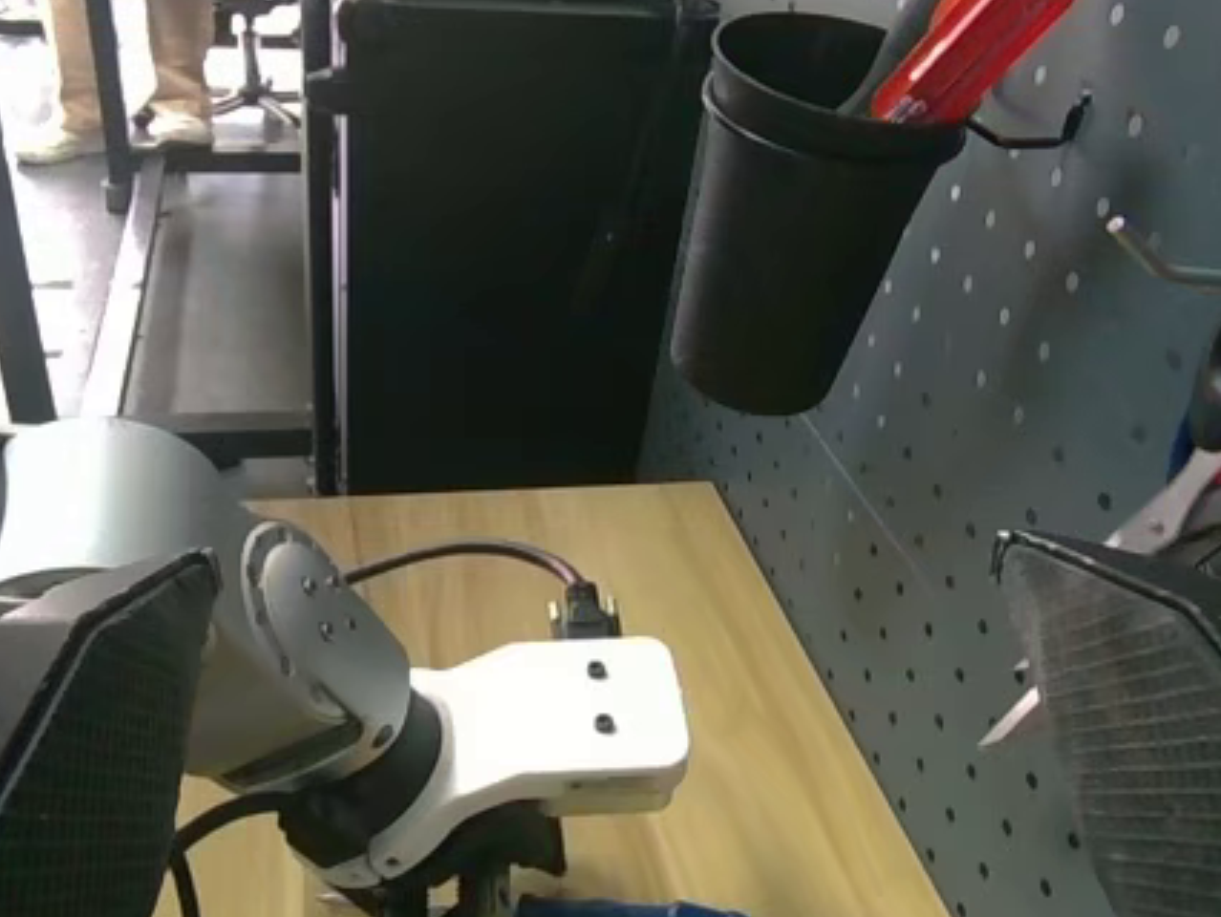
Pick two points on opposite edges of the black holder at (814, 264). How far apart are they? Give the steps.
True size: about 13.5 cm
Endpoints: (797, 410), (845, 20)
Size in the image = sqrt((845 - 797)^2 + (410 - 20)^2) = 393 px
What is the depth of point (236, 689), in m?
0.266
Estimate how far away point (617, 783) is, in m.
0.318
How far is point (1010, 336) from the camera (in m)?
0.381
